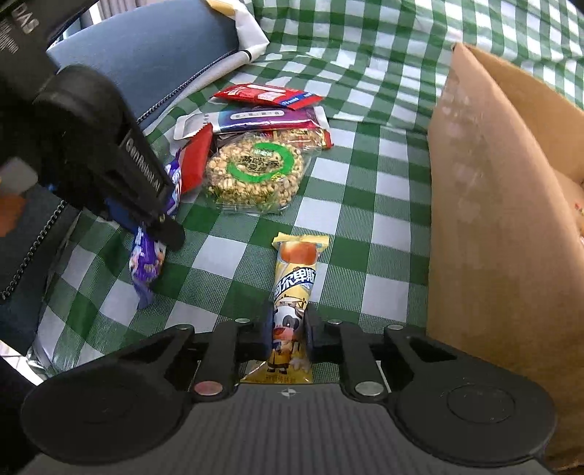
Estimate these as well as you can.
How far is the brown cardboard box at column 485, row 205 from where the picture was taken? (Unit: cm)
Answer: 11.9 centimetres.
How far into the scene is pixel column 355, row 47, counting from the camera? (Unit: cm)
Answer: 40.4 centimetres.
is pixel column 343, row 107 more distant from the lens than the cartoon cow at column 296, row 278
Answer yes or no.
Answer: Yes.
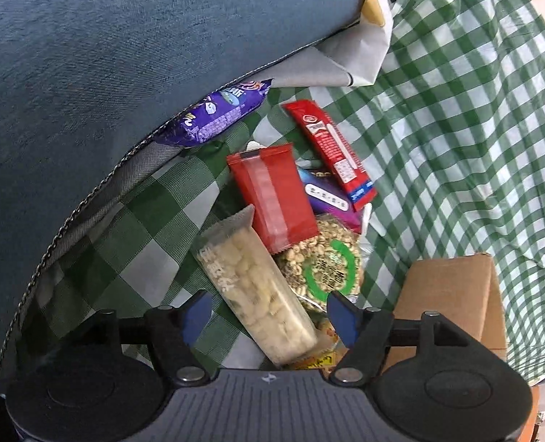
How far is the red bar at column 329, row 149 from where the picture was taken? (Unit: cm)
Answer: 27.3 centimetres.
How far into the scene is the green label at column 329, row 268, counting from the camera? (Unit: cm)
Answer: 22.7 centimetres.
is the blue-grey cushion at column 97, row 80 more distant from the lens than the green checked cloth at column 441, row 141
Answer yes or no.
Answer: No.
